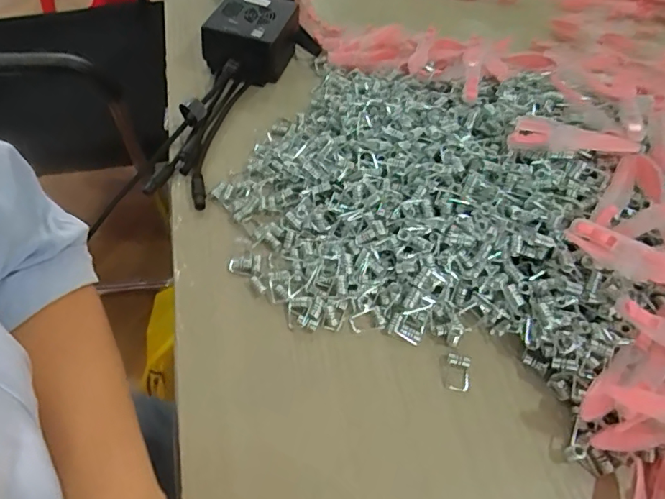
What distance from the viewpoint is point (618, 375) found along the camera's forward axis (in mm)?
324

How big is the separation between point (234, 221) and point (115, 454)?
0.622 ft

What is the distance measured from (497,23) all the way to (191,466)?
53.1cm

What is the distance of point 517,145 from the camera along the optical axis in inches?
15.27

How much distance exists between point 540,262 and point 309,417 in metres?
0.181

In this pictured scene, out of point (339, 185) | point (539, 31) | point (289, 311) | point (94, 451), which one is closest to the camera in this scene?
point (94, 451)

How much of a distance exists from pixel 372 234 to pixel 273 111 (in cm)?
16.9

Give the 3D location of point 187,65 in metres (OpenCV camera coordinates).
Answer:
(-0.147, -0.186, 0.501)

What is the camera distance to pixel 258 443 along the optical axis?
301 millimetres

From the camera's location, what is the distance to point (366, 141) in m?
0.414

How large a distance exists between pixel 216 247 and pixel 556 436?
247 millimetres

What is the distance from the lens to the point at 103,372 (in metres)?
0.278

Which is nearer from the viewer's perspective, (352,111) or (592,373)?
(592,373)

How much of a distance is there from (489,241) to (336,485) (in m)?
0.180

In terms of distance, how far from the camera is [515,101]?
0.422m

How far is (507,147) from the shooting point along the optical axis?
39.0cm

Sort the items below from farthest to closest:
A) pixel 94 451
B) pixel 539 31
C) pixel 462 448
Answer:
pixel 539 31
pixel 462 448
pixel 94 451

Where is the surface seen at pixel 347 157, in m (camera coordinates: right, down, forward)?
(0.011, -0.073, 0.406)

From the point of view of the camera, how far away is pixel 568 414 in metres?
0.335

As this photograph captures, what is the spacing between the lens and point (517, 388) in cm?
34.3

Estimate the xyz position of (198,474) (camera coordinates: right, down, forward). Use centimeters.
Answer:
(-7.6, 12.7, 29.0)

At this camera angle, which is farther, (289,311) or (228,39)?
(228,39)

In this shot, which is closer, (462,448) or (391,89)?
(462,448)
